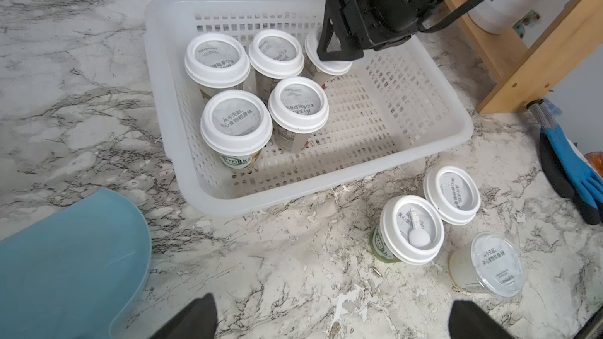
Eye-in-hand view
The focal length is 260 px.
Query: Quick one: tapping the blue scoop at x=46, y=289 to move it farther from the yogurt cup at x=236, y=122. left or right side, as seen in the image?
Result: right
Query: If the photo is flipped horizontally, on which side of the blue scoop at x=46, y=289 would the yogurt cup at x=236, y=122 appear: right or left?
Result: left
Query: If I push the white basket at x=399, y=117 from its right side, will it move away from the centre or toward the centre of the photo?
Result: toward the centre
